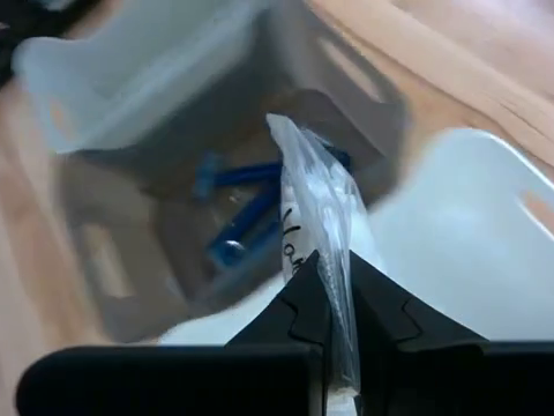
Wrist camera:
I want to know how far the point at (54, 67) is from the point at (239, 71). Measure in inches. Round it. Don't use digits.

Seven inches

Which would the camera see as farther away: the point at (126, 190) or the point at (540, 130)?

The point at (126, 190)

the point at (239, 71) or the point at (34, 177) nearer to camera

The point at (239, 71)

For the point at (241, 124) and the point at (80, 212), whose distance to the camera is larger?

The point at (241, 124)

